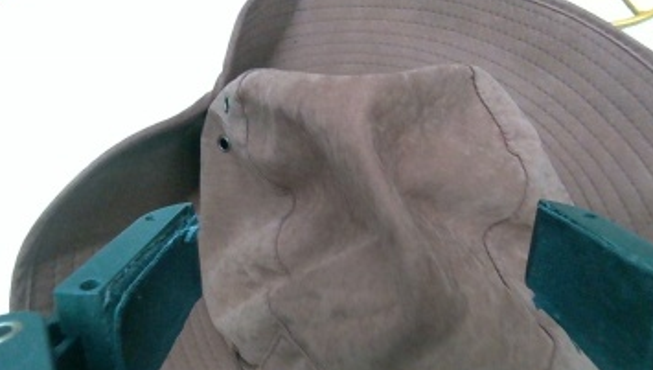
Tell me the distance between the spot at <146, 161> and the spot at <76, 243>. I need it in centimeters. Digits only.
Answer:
5.3
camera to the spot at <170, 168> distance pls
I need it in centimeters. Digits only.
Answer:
21.2
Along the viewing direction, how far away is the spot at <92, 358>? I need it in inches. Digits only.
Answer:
2.5
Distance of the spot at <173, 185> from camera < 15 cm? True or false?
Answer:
false
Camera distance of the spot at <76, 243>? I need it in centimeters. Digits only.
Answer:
19.3
